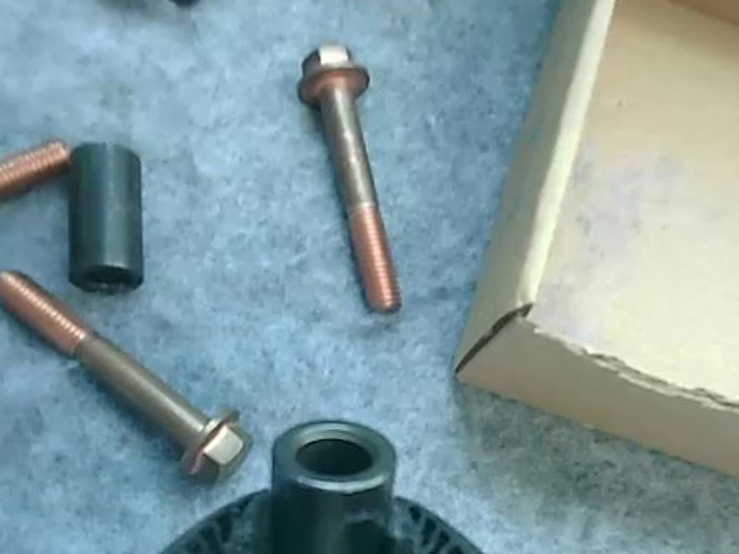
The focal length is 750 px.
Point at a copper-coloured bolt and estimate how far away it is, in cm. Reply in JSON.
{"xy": [217, 445], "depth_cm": 17.5}
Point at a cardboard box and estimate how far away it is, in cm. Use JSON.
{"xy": [678, 300], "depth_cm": 21.7}
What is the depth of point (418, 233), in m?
0.213
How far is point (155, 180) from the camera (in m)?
0.205
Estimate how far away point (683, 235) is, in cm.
22.4
